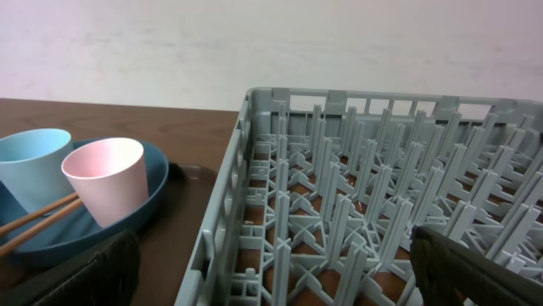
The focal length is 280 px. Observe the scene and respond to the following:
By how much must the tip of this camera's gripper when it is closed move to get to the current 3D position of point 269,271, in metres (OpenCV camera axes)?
(0.001, 0.082, 0.174)

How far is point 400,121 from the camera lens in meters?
0.42

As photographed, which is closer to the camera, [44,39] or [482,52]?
[482,52]

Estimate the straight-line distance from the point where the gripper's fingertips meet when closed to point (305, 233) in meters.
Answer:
0.21

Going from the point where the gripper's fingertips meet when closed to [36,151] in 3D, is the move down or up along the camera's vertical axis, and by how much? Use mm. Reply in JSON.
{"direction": "up", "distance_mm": 35}

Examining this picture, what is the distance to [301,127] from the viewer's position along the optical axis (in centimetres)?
45.8

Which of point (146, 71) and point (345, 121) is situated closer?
point (345, 121)

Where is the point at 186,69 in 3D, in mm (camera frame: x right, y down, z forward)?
(-173, -172, 574)

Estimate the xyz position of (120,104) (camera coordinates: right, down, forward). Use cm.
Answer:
(-34.1, -10.7, 62.7)

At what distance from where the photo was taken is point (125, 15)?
1.735 ft

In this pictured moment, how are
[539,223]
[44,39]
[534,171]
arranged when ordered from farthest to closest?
[44,39]
[534,171]
[539,223]

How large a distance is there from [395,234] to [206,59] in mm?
471

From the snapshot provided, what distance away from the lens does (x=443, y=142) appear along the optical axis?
1.352 feet

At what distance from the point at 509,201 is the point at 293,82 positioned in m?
0.40

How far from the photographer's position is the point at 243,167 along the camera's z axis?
1.071 ft

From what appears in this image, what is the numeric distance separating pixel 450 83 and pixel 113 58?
691 millimetres

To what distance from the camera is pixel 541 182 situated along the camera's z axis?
29.0 cm

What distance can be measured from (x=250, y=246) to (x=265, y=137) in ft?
0.69

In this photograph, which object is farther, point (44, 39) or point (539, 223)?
point (44, 39)

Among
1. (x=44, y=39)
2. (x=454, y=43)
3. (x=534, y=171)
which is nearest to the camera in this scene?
(x=534, y=171)

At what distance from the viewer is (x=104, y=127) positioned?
53.3cm

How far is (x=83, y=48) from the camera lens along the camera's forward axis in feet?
1.86

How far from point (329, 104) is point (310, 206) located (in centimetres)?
18.5

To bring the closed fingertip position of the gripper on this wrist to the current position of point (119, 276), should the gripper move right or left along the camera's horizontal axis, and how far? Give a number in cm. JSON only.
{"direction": "left", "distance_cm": 4.7}

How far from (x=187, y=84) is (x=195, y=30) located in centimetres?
11.3

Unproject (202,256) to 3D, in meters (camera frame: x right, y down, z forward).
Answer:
(-0.045, 0.071, 0.186)

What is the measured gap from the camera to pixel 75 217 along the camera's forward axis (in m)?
0.32
